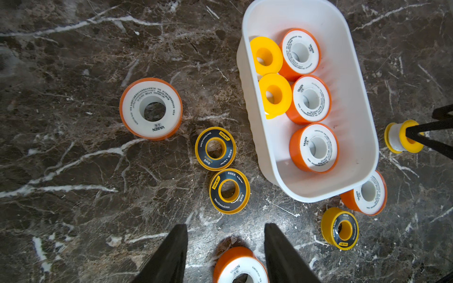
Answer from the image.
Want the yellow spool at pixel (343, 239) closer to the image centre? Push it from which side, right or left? right
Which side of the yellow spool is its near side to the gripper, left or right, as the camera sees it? left
